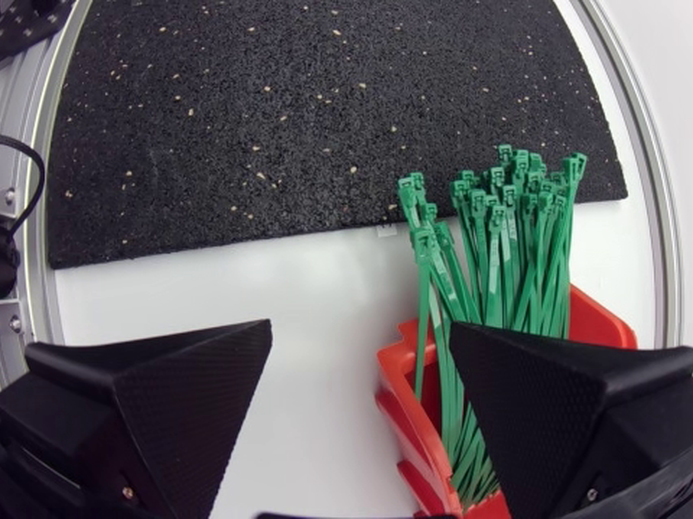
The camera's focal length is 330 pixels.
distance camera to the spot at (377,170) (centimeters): 23
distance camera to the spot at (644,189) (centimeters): 31
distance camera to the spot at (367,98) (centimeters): 23
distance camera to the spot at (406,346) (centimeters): 17
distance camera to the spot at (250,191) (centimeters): 21
